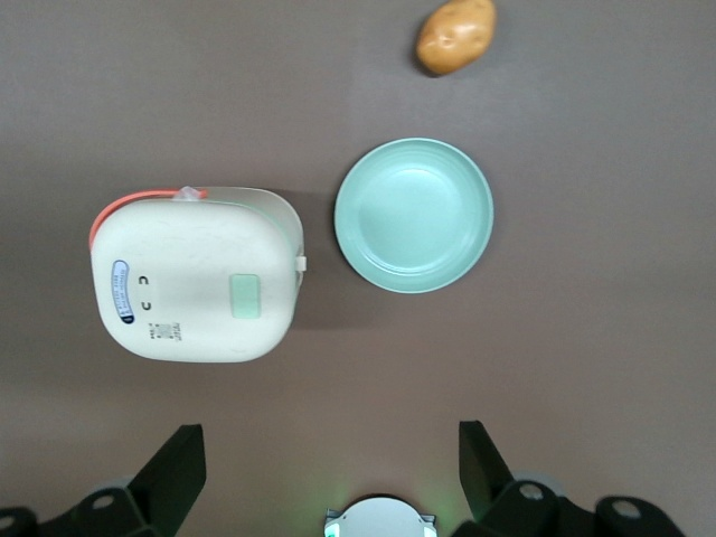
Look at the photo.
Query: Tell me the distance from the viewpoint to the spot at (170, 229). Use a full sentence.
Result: The spot at (170, 229) has a depth from the camera of 38.5 cm.
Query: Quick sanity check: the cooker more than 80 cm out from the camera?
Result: no
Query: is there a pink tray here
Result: no
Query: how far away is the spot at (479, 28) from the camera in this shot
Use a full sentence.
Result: The spot at (479, 28) has a depth from the camera of 45.8 cm.
